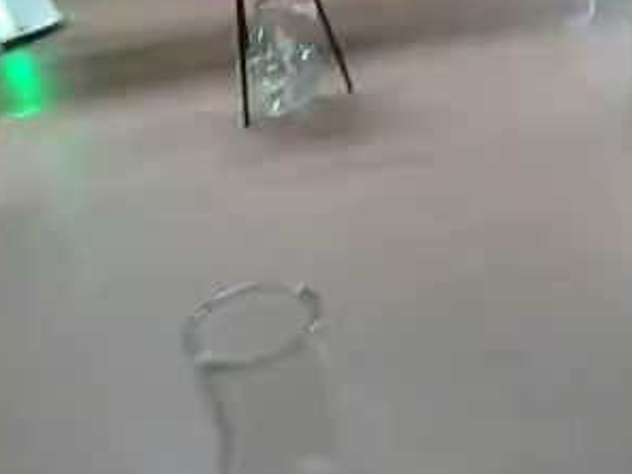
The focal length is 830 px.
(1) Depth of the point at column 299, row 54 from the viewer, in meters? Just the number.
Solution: 0.768
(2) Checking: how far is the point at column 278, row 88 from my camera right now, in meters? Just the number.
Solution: 0.769
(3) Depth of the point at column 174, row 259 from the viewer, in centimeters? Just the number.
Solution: 56.2
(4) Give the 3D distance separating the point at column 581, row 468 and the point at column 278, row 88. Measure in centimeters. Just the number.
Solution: 51.4
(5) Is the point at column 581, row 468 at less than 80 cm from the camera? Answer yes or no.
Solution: Yes.
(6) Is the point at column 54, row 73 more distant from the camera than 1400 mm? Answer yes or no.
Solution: No.
